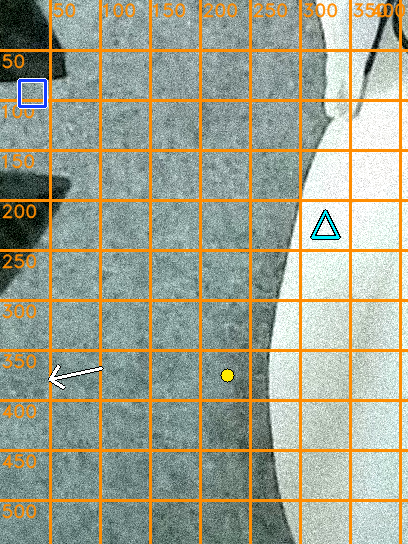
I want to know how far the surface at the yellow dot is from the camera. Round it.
0.23 m
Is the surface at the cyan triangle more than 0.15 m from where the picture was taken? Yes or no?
Yes
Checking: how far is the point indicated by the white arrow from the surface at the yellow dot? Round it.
0.05 m
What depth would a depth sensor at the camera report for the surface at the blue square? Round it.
0.24 m
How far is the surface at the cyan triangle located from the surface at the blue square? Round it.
0.09 m
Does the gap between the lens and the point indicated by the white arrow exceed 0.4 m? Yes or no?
No
